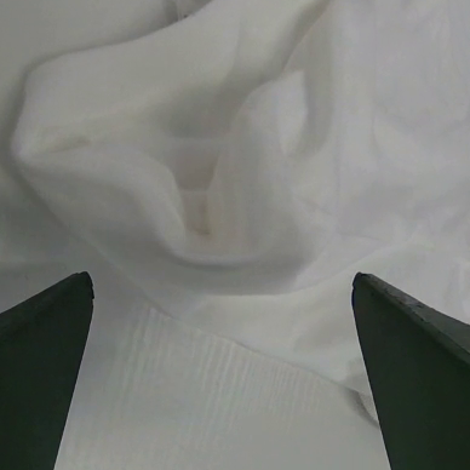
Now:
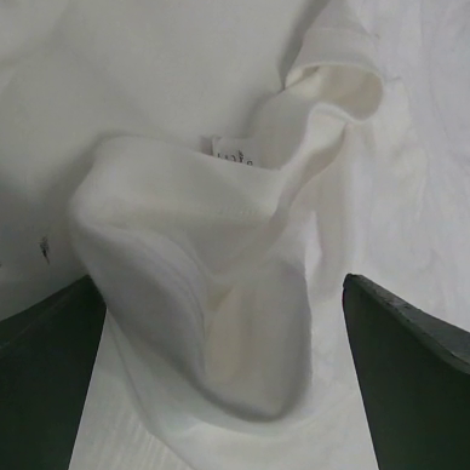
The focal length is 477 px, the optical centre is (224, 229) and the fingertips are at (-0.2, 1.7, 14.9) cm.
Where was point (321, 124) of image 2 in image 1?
out of view
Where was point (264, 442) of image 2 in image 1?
[279, 299]
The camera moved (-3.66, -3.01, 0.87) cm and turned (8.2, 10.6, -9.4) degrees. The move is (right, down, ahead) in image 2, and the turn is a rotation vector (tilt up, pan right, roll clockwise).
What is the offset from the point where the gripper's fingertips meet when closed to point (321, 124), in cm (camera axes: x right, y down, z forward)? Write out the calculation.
In image 1: out of view, so can't triangulate
Depth by eye: about 22.5 cm
Right of the camera = (x - centre x) * depth / focal length = (321 - 224) * 22.5 / 477 = 4.6 cm
Down from the camera = (y - centre y) * depth / focal length = (124 - 229) * 22.5 / 477 = -5.0 cm
Offset = (right, down, depth) - fingertips = (4.6, -5.0, 22.5) - (-0.2, 1.7, 14.9) = (4.8, -6.7, 7.6) cm
Between the fingers? no
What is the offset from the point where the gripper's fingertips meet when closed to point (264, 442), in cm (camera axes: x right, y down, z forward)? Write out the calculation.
In image 1: (279, 299)
Lens distortion: small
Corrected for the turn = (279, 299) rotated by (-8.2, -10.6, 9.4) degrees = (173, 371)
Shift in x = 173 - 264 = -91 px
Pixels from centre = 173 - 224 = -51 px
Depth = (focal length * move right - pixels from centre * move ahead) / shift = (477 * (-3.66) - (-51) * 0.87) / (-91) = (-1745.82 - (-44.37)) / (-91) = -1701.45 / (-91) = 18.7 cm
Right of the camera = (x - centre x) * depth / focal length = (264 - 224) * 18.7 / 477 = 1.6 cm
Down from the camera = (y - centre y) * depth / focal length = (442 - 229) * 18.7 / 477 = 8.4 cm
Offset = (right, down, depth) - fingertips = (1.6, 8.4, 18.7) - (-0.2, 1.7, 14.9) = (1.8, 6.7, 3.8) cm
Between the fingers? no
